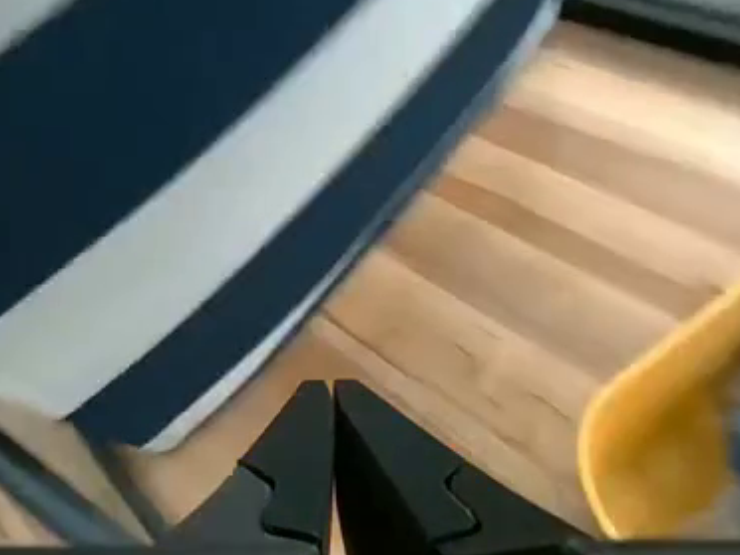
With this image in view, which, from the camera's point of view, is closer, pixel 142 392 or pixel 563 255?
pixel 142 392

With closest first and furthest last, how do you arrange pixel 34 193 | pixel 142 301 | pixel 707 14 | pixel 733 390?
pixel 34 193 < pixel 142 301 < pixel 733 390 < pixel 707 14

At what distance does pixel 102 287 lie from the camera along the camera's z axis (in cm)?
17.1

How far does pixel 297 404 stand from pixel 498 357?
0.739ft

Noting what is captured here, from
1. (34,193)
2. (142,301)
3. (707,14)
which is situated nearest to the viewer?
(34,193)

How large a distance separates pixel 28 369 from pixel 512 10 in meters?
0.216

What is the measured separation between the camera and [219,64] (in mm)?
154

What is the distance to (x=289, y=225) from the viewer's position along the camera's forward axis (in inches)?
8.60

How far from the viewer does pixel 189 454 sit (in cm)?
30.3

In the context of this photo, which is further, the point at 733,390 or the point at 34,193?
the point at 733,390

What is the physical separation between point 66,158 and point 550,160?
27.5 centimetres

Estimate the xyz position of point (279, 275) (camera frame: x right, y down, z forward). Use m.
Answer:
(-0.034, -0.001, 0.234)

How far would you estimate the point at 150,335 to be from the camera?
201 millimetres

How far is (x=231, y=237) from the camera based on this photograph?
19.9cm

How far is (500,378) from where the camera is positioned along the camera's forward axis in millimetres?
300

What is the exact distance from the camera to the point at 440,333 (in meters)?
0.317

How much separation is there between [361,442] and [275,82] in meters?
0.120

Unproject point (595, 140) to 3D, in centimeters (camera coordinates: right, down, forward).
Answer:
(11.6, -7.2, 35.9)

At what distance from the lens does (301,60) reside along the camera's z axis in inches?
6.91

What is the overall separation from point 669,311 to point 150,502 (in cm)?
25.2

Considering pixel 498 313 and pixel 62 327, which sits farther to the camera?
pixel 498 313

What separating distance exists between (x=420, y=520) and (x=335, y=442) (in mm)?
24

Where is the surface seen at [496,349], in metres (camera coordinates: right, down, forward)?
(0.057, 0.033, 0.308)
